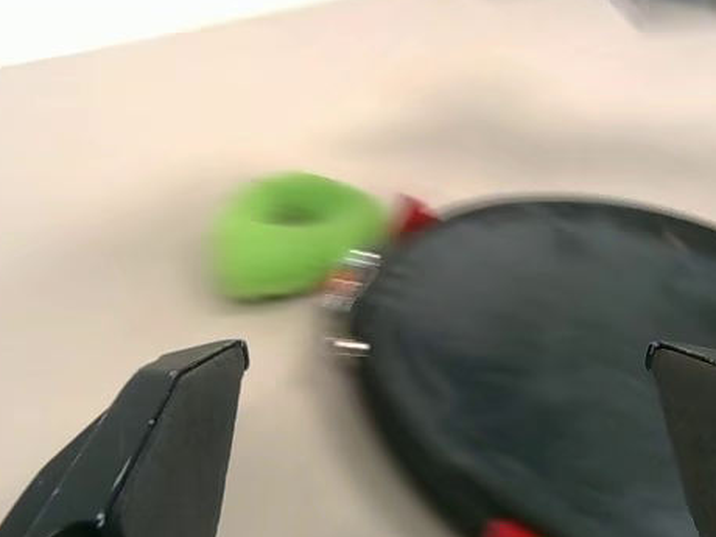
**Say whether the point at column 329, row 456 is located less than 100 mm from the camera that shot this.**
no

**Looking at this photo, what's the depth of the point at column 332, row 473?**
approximately 166 mm

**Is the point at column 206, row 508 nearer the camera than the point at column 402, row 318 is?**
yes

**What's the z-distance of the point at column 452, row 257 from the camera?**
approximately 224 mm

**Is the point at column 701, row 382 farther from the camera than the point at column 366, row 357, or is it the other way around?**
the point at column 366, row 357

